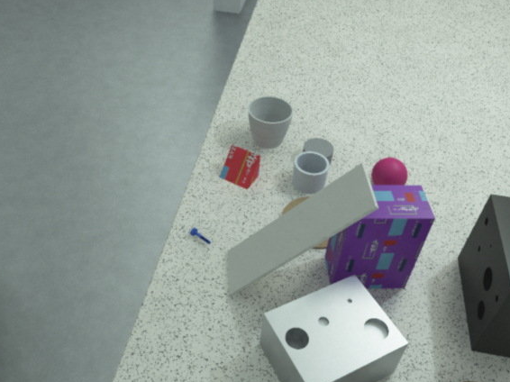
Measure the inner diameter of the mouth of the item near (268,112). approximately 73 mm
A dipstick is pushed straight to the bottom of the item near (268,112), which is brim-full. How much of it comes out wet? approximately 61 mm
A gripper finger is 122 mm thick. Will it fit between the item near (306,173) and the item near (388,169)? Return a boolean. false
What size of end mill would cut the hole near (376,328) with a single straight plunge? approximately 28 mm
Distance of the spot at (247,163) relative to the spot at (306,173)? approximately 99 mm
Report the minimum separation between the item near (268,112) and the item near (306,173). approximately 60 mm
